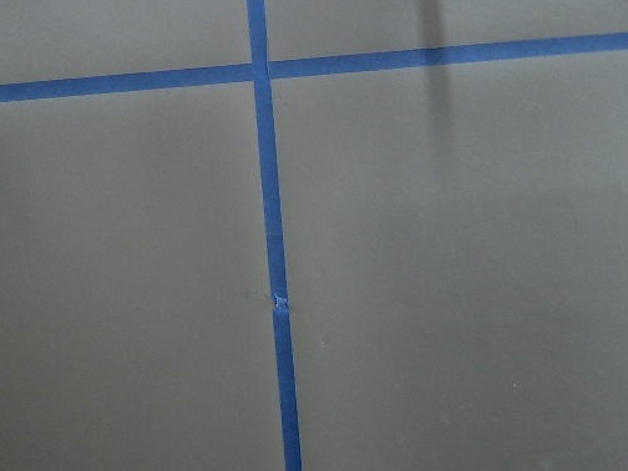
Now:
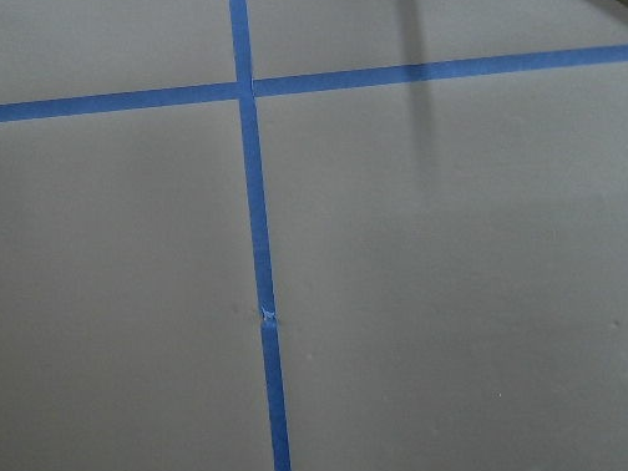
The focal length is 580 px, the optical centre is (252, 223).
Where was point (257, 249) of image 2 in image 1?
[270, 234]
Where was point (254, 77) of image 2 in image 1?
[270, 59]
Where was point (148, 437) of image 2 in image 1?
[157, 423]
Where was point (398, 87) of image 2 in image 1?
[416, 71]
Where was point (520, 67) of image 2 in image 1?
[540, 52]
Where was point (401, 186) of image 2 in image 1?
[418, 172]
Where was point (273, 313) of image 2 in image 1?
[285, 299]
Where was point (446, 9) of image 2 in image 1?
out of view
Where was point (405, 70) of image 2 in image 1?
[424, 53]
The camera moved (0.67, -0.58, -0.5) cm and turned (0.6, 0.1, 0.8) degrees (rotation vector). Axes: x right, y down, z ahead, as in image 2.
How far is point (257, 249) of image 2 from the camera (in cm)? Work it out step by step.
In image 1: (270, 234)
Lens distortion: small
Without the rotation = (270, 234) rotated by (-0.6, -0.1, -0.8) degrees = (269, 240)
Parallax in x = 269 − 257 = 12 px
Pixels from centre = 269 − 252 = 17 px
Depth = (focal length × move right − pixels from centre × move ahead) ÷ parallax = (580 × 0.67 − 17 × (-0.5)) ÷ 12 = (388.6 − (-8.5)) ÷ 12 = 397.1 ÷ 12 = 33.1 cm
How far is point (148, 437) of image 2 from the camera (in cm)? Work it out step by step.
In image 1: (157, 423)
Lens distortion: small
Without the rotation = (157, 423) rotated by (-0.6, -0.1, -0.8) degrees = (158, 431)
Parallax in x = 158 − 148 = 10 px
Pixels from centre = 158 − 252 = -94 px
Depth = (focal length × move right − pixels from centre × move ahead) ÷ parallax = (580 × 0.67 − (-94) × (-0.5)) ÷ 10 = (388.6 − 47) ÷ 10 = 341.6 ÷ 10 = 34.2 cm
